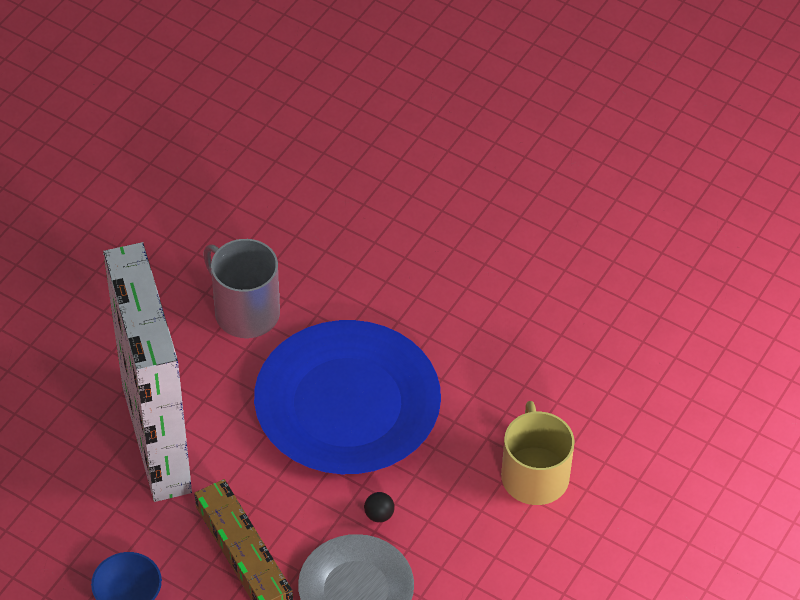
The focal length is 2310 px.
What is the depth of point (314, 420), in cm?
311.5
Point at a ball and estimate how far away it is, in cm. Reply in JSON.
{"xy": [379, 507], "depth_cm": 299.6}
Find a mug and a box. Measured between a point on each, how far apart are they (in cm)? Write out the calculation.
Mug: pixel (244, 287), depth ≈ 324.7 cm
Box: pixel (148, 371), depth ≈ 280.5 cm
Offset in the image plane ≈ 13.6 cm
Depth offset = 324.7 − 280.5 = 44.2 cm
Total distance = √(offset in the image plane² + depth offset²) = √(13.6² + 44.2²) = 46.2 cm
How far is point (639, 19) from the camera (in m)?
3.575
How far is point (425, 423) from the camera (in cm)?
309.9
